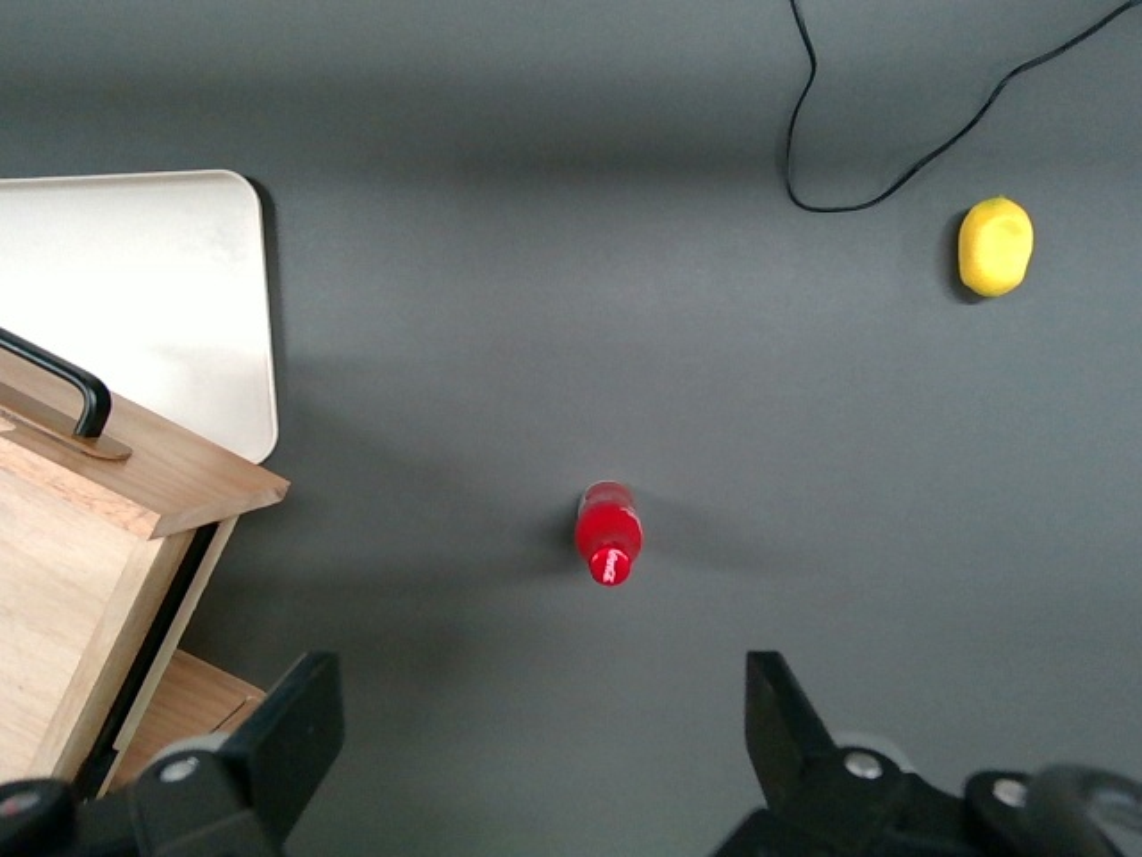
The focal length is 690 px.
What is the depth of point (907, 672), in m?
0.649
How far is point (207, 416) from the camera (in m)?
0.636
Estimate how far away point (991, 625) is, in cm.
64.3
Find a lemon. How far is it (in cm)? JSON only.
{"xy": [996, 245], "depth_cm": 57.1}
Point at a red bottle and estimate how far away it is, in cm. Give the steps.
Position in the image: (607, 534)
Edges: (575, 533), (643, 533)
Size in the image = 643 − 575 = 68 px
True size ≈ 5.0 cm
Distance from the camera = focal length × true size ÷ size in the image = 690 × 5.0 ÷ 68 = 50.7 cm
